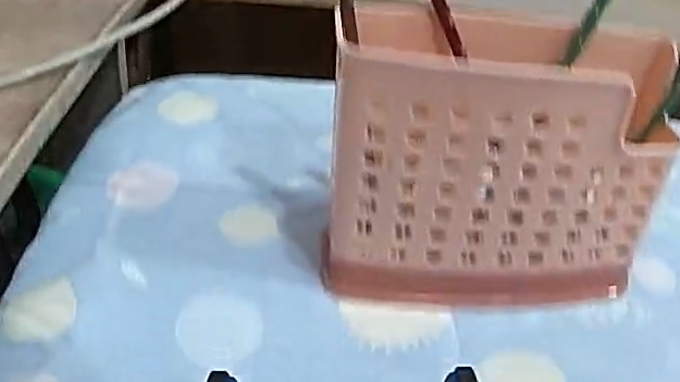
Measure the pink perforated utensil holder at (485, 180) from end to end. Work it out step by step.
Real span ≈ 15.8 cm
Edge pixels: (496, 304), (514, 16)
Span in pixels = sqrt((514 - 496)^2 + (304 - 16)^2) = 289 px
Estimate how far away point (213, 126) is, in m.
0.488
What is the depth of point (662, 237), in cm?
42.4
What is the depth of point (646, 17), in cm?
66.9
